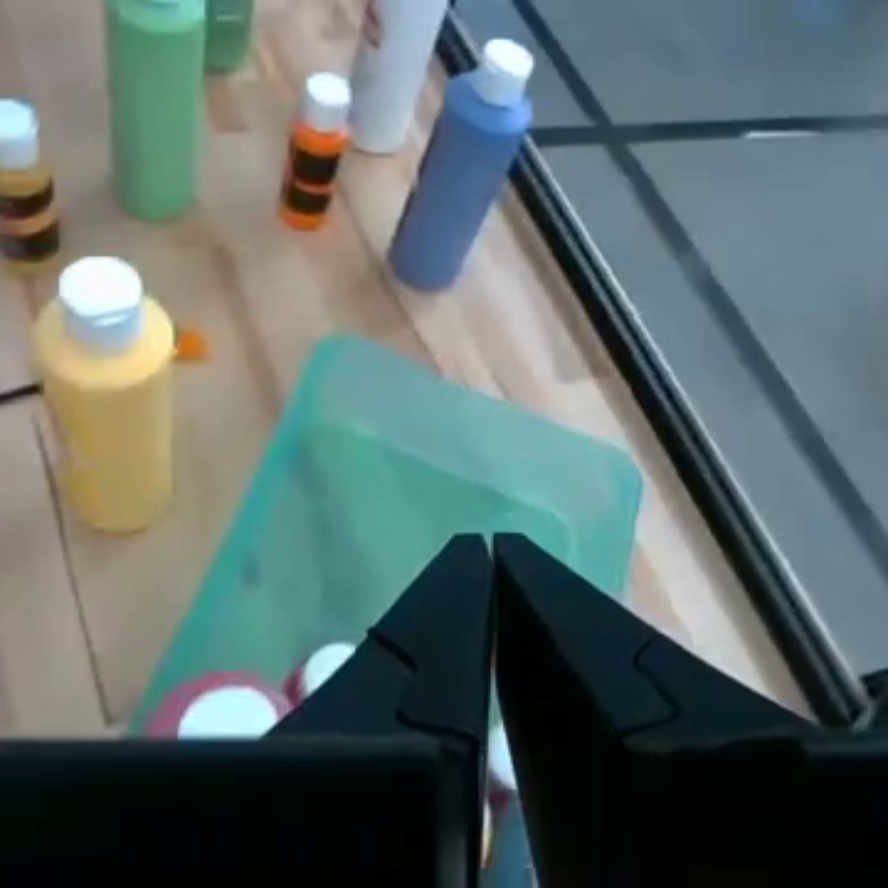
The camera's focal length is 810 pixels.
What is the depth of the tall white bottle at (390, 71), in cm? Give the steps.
Real span ≈ 4.8 cm
Opposite edges: (355, 61), (424, 81)
Span in pixels = √((424 − 355)² + (81 − 61)²) = 72 px
Depth = focal length × real span ÷ span in pixels = 810 × 4.8 ÷ 72 = 54.0 cm
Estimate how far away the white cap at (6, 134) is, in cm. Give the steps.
Real span ≈ 3.3 cm
Opposite edges: (6, 99), (6, 168)
Span in pixels = 168 − 99 = 69 px
Depth = focal length × real span ÷ span in pixels = 810 × 3.3 ÷ 69 = 38.7 cm
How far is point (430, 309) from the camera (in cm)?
53.3
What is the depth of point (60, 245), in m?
0.47
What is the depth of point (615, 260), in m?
1.93
